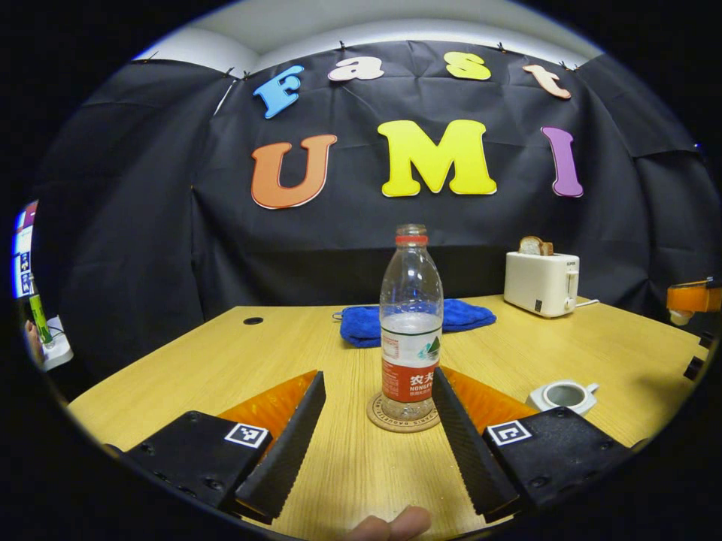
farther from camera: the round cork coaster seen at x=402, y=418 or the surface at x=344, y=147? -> The more distant is the surface at x=344, y=147.
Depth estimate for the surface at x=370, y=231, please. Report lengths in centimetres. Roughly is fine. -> 62cm, roughly.
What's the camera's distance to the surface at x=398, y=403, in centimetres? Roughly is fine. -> The surface at x=398, y=403 sits about 20cm away.
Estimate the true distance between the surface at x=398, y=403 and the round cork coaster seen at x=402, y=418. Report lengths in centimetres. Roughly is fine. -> It's about 2cm.
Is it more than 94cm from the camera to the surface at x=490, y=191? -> no
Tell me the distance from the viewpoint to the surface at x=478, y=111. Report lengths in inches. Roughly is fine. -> Roughly 22in from the viewpoint.
